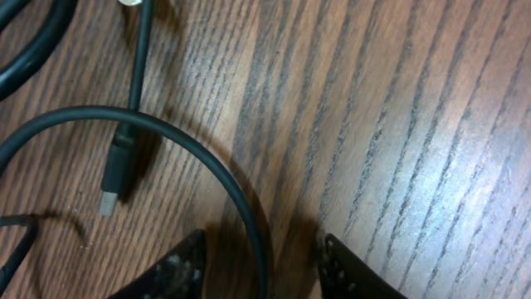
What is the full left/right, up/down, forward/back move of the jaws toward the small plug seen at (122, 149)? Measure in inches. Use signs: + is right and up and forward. -1.8, 1.3, 0.3
